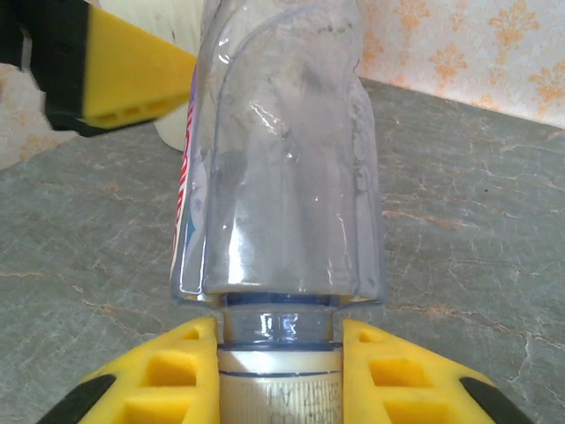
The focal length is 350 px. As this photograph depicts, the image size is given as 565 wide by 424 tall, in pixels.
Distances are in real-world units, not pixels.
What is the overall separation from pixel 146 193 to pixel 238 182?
1.175ft

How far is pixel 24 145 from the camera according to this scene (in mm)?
542

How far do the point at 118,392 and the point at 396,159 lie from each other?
1.311ft

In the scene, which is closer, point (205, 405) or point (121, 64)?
point (205, 405)

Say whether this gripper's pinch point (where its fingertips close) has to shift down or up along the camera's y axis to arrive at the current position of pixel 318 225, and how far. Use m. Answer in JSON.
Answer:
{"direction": "up", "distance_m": 0.031}

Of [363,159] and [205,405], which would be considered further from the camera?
[363,159]

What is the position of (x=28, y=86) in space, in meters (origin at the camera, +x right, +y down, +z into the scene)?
(-0.387, -0.185, 0.514)

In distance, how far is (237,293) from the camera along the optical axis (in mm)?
75

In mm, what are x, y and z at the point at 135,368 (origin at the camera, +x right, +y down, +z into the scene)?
(-29, 31, 66)

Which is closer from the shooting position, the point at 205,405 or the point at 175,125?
the point at 205,405

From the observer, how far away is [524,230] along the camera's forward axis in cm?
31.7

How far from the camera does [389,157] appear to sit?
41.5cm

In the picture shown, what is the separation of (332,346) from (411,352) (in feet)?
0.056

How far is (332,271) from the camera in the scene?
0.253 ft

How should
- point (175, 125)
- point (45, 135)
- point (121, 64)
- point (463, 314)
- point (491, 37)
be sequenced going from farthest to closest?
point (45, 135), point (491, 37), point (175, 125), point (463, 314), point (121, 64)

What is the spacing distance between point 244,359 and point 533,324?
0.873ft

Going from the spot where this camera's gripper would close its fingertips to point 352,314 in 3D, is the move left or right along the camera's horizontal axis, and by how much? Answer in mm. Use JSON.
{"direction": "right", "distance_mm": 52}

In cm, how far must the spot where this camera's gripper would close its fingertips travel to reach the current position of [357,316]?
18.9

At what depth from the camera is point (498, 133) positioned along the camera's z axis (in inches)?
17.15

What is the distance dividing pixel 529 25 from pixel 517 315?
389 millimetres

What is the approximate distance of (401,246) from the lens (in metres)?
0.314

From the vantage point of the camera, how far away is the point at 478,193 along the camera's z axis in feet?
1.171

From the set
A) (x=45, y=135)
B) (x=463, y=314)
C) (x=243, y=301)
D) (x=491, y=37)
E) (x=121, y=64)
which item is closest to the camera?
(x=243, y=301)

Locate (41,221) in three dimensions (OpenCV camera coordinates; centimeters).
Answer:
(-27.4, 1.4, 38.2)

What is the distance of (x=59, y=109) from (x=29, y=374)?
219 mm

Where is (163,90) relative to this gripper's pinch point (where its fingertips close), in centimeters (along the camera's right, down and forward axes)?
(-5.8, -9.1, 7.0)

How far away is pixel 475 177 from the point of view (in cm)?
37.8
